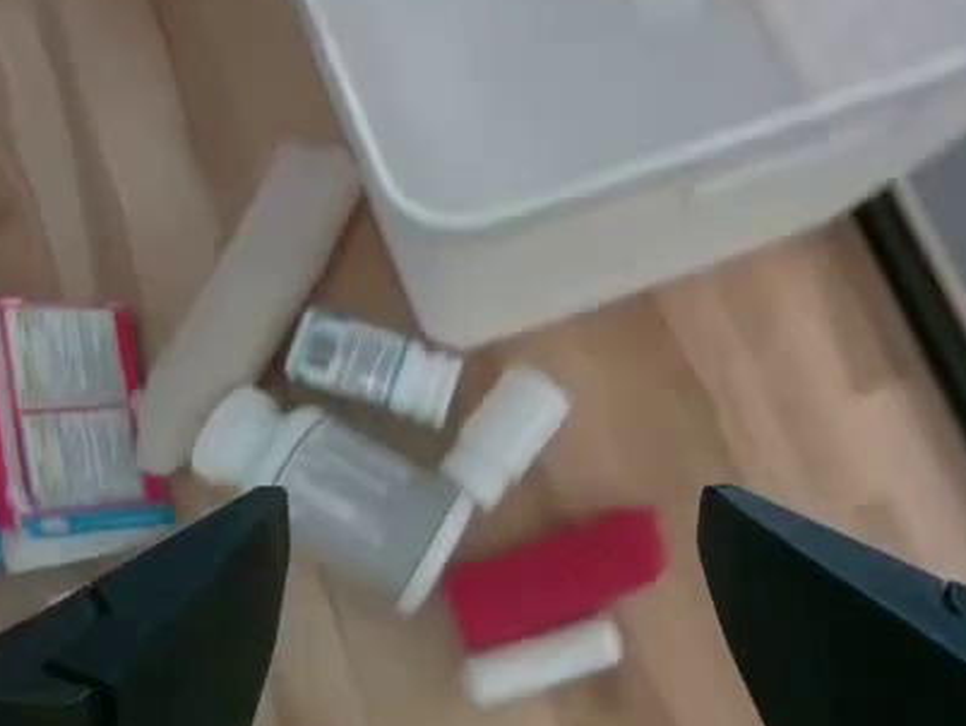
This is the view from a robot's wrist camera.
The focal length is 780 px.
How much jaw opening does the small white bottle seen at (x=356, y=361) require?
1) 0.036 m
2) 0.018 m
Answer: 1
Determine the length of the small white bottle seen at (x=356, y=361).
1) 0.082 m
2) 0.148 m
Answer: 1
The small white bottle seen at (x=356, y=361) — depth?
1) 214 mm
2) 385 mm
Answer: 2
